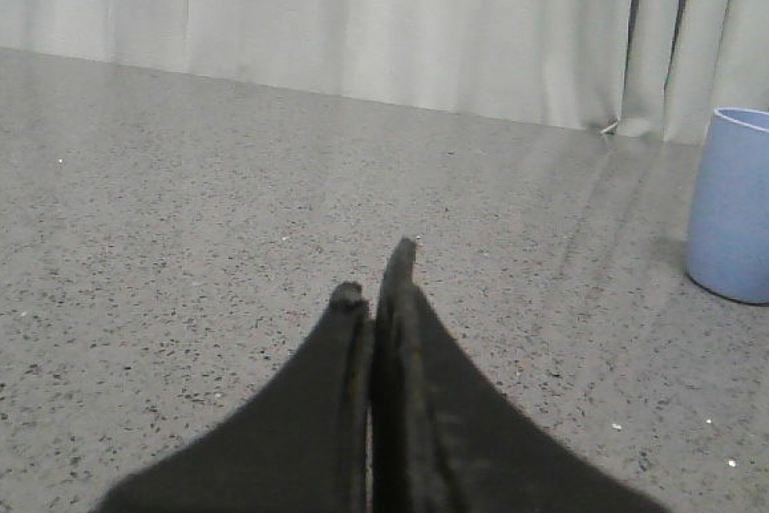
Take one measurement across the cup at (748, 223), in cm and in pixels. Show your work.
Actual size ≈ 12.1 cm
Opposite edges: (742, 302), (759, 111)
Size in pixels = √((759 − 742)² + (302 − 111)²) = 192 px
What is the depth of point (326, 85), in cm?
78.4
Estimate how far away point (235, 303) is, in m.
0.31
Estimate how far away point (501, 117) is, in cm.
80.0
